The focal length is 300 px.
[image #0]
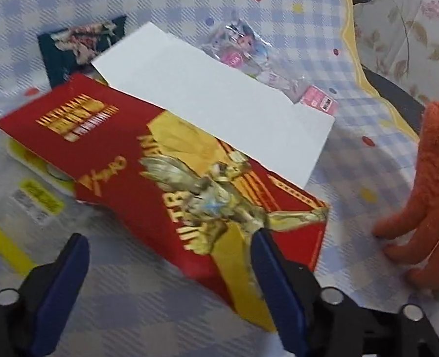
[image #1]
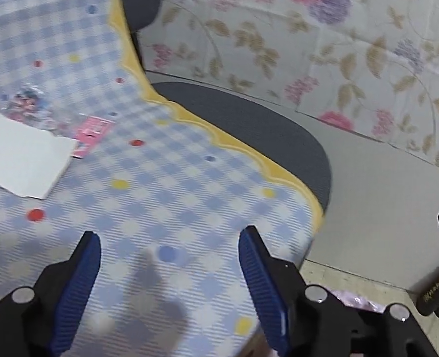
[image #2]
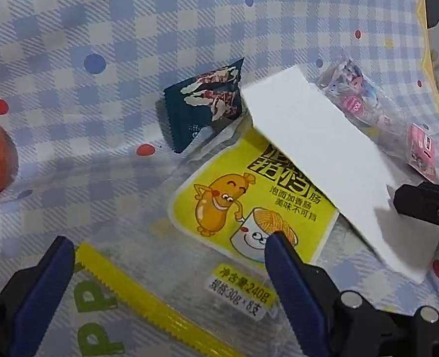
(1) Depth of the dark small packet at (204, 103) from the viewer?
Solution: Roughly 21.0 cm from the viewpoint.
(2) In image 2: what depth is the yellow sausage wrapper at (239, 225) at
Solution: 15.5 cm or so.
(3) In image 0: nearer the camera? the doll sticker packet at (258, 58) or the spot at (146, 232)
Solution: The spot at (146, 232) sits closer.
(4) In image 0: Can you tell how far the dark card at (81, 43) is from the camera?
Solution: Close to 20.5 cm.
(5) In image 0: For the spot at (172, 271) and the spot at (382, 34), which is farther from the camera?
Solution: The farther one is the spot at (382, 34).
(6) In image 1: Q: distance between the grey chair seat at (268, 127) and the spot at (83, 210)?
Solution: About 25.5 cm, straight-line.
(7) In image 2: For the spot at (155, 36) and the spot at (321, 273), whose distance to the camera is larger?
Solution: Probably the spot at (155, 36).
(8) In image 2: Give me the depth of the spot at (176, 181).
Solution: 19.1 cm or so.
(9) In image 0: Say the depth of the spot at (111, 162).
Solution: 14.6 cm.
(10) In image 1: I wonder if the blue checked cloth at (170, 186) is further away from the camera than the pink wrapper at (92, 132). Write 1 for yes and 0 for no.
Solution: 0
